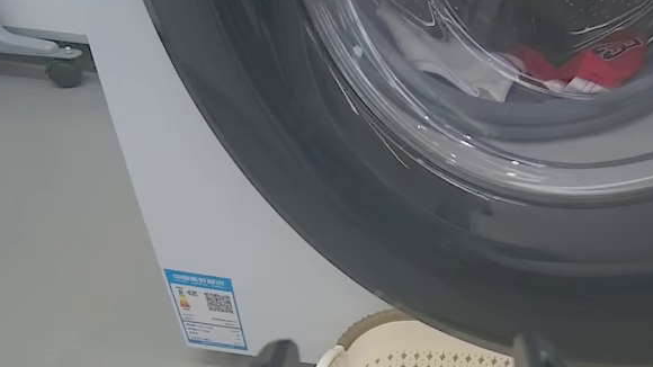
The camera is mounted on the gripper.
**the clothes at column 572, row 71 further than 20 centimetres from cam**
Yes

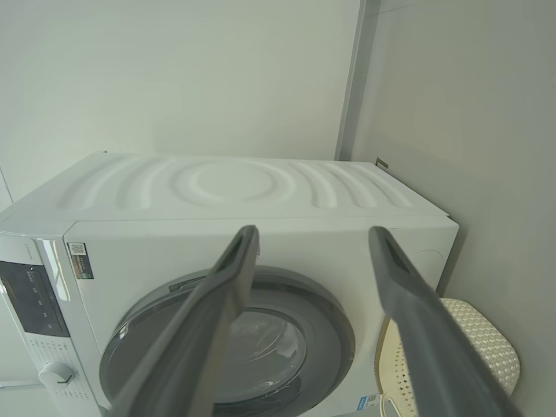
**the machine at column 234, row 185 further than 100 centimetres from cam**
No

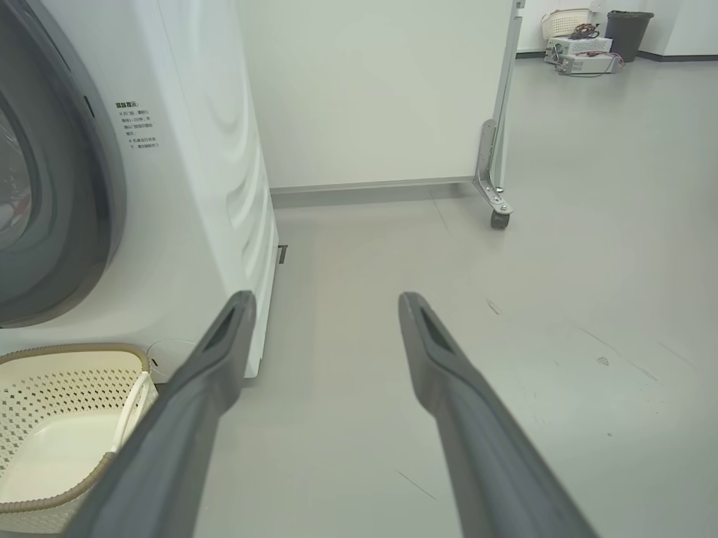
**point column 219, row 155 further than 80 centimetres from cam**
No

